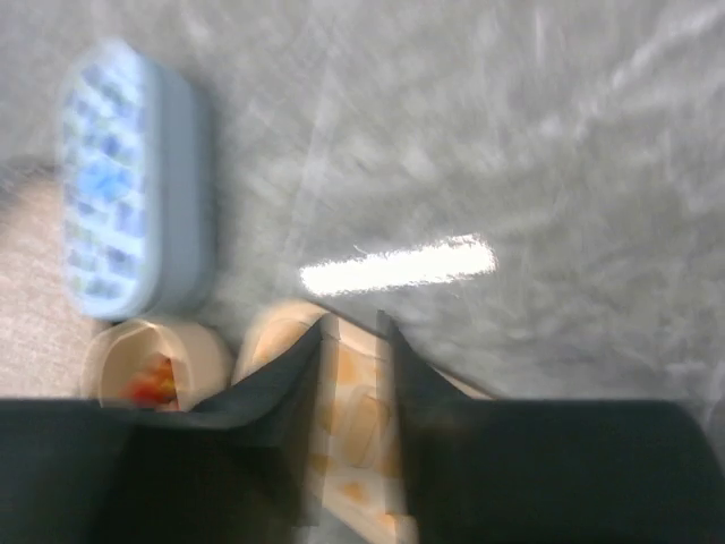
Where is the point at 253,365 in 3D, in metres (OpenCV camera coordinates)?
(-0.079, 0.064, 0.297)

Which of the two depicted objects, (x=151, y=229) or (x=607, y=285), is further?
(x=151, y=229)

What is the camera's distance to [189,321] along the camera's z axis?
12.88 inches

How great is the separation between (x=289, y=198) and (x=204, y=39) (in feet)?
0.537

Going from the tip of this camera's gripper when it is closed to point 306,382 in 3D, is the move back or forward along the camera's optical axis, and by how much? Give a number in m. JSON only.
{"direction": "back", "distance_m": 0.060}

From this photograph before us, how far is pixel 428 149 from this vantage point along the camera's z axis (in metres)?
0.248

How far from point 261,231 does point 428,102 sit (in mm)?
139

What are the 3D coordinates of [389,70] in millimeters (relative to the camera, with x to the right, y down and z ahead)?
(11, -118, 263)

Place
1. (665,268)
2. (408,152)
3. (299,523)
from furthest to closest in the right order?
1. (408,152)
2. (665,268)
3. (299,523)

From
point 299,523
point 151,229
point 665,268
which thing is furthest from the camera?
point 151,229

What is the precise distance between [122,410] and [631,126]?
228 millimetres

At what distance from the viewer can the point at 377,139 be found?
0.868ft

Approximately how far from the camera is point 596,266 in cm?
20.4

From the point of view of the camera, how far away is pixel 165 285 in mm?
290

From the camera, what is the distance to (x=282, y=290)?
29.3 centimetres

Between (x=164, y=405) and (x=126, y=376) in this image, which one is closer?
(x=164, y=405)

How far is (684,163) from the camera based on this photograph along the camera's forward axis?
189 mm

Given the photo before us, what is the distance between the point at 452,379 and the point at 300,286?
0.112 metres

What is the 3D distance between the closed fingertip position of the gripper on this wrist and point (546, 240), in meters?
0.116

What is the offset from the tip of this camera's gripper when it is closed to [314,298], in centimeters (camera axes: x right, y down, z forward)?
(-3.0, 0.0, 13.1)

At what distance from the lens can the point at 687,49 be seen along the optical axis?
0.191 metres

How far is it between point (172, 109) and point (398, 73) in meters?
0.162

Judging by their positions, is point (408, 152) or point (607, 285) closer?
point (607, 285)

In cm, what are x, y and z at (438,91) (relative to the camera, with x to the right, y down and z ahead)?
(3.8, -9.9, 24.7)

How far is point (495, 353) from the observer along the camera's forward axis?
8.80 inches

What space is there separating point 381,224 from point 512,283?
0.082 m

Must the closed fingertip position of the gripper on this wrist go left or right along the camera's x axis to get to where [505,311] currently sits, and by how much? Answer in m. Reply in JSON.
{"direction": "right", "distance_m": 0.073}
